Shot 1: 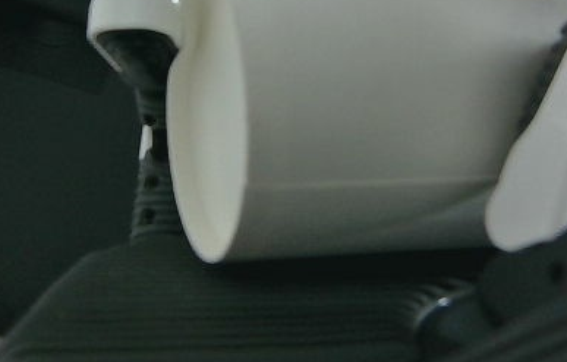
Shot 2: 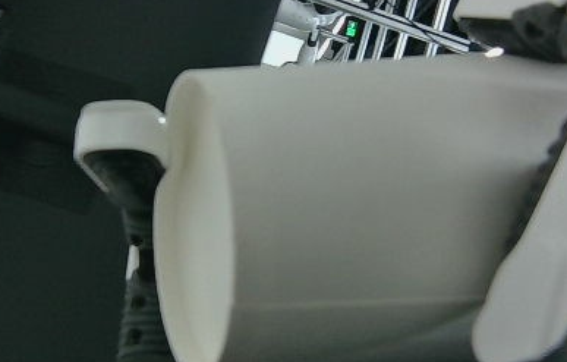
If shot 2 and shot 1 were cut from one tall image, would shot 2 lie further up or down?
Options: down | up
up
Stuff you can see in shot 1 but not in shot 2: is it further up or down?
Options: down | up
down
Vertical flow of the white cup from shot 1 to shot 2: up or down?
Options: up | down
down
